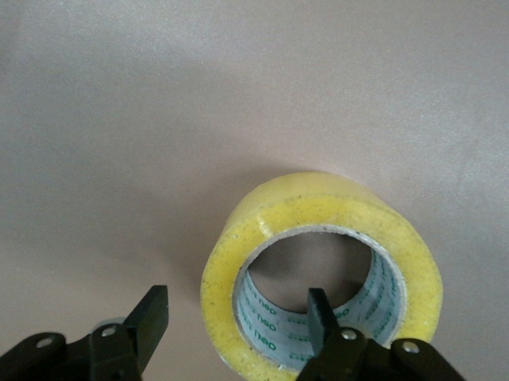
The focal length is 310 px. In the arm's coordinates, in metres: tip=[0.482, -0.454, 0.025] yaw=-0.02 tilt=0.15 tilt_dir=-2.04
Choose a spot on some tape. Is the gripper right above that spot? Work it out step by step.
Tape: at (258, 337)
Spot straight below the gripper: (237, 310)
Offset right in the picture ≈ 0.011 m
Offset up in the picture ≈ -0.014 m
Picture right, in the arm's axes = (cos(yaw), sin(yaw)) = (cos(-0.02), sin(-0.02)) = (1.000, -0.020)
Picture up, in the arm's axes = (-sin(yaw), cos(yaw)) = (0.020, 1.000)
Move = offset right × picture right + offset up × picture up = 0.011 × (1.000, -0.020) + (-0.014) × (0.020, 1.000) = (0.011, -0.014) m
Target = tip + move = (0.482, -0.454) + (0.011, -0.014) = (0.493, -0.468) m
Distance to move = √(0.011² + (-0.014)²) = 0.018 m
Lined up (within 0.02 m)? 0.018 < 0.02, so yes
